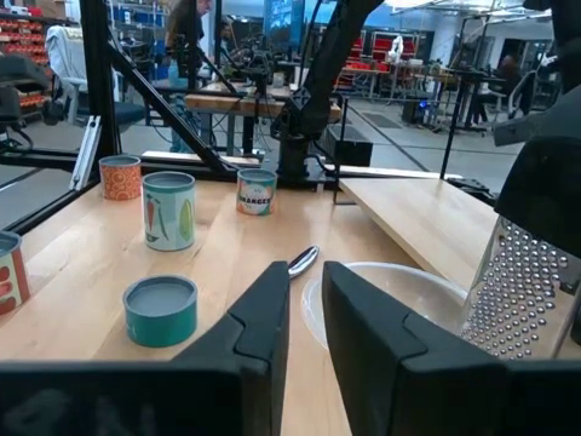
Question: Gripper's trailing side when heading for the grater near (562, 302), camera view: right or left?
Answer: left

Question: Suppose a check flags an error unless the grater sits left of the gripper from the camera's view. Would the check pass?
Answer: no

